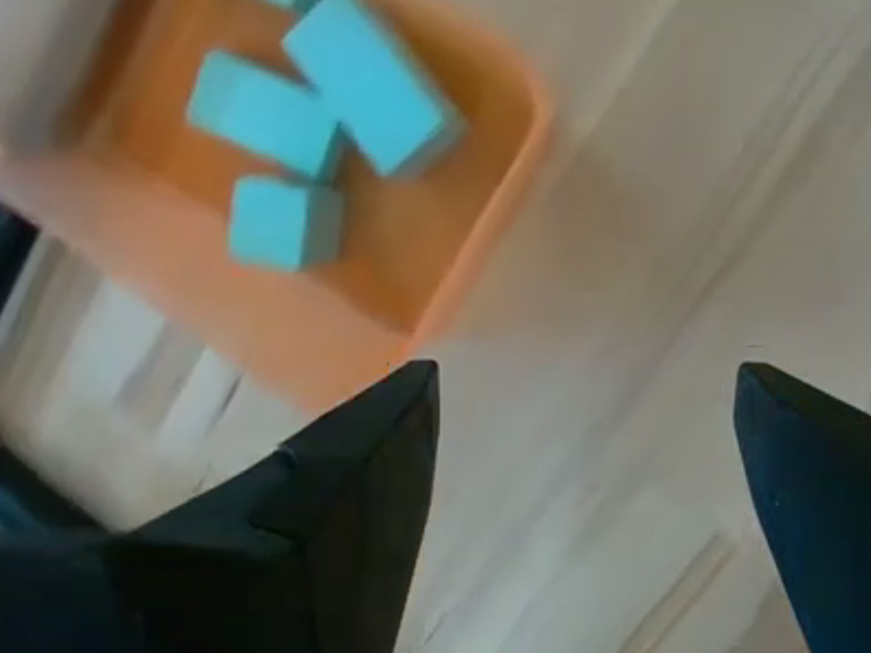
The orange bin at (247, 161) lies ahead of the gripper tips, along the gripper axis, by 0.189 m.
